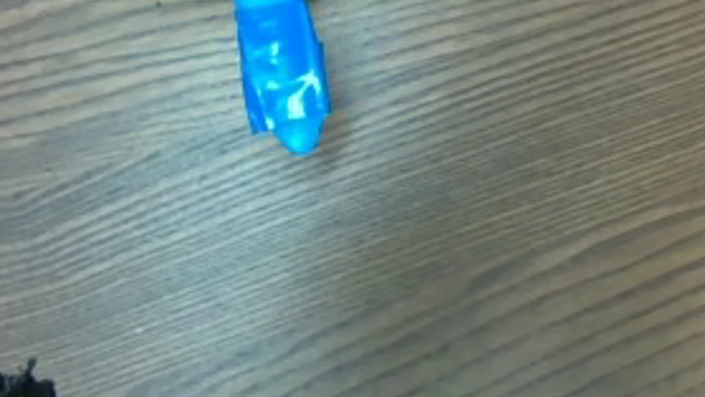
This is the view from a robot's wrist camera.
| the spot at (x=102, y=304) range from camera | 35.6 centimeters |
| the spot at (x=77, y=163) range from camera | 35.2 centimeters |
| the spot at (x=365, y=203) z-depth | 35.5 centimeters |
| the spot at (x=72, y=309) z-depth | 35.6 centimeters |
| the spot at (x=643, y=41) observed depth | 35.2 centimeters |
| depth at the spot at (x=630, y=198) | 35.6 centimeters |
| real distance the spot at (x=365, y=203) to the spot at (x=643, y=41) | 14.3 centimeters |
